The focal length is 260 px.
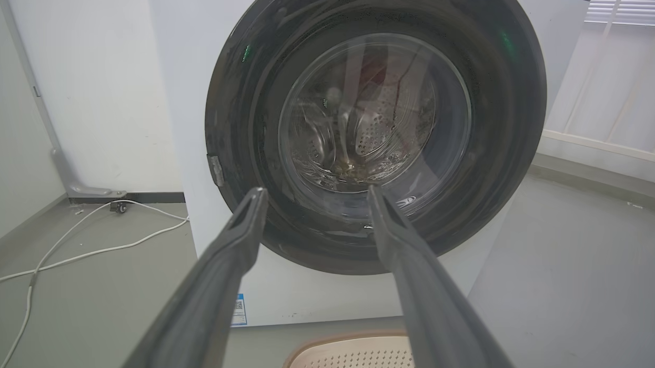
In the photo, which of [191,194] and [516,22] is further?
[191,194]

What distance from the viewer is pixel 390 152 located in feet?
1.619

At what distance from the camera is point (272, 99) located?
0.374m

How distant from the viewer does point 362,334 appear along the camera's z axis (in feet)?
1.612

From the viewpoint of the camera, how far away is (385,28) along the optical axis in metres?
0.341

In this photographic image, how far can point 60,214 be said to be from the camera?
3.388 ft

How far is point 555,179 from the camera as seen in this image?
1.457 meters

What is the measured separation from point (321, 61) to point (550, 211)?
4.340ft

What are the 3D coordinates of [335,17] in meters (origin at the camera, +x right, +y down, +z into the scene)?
(0.011, -0.216, 0.325)

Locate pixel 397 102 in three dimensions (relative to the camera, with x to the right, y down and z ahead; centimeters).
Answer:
(12.2, -14.2, 44.3)

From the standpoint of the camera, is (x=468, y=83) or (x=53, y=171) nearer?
(x=468, y=83)

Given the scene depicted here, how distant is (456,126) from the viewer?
0.431 metres

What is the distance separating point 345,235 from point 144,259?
29.60 inches

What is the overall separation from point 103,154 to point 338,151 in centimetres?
107.1

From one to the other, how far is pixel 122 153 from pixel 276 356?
985mm

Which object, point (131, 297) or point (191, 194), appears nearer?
point (191, 194)

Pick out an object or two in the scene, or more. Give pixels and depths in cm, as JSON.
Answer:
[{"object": "basket", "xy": [351, 353], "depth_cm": 50.2}]

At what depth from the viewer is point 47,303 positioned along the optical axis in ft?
2.210
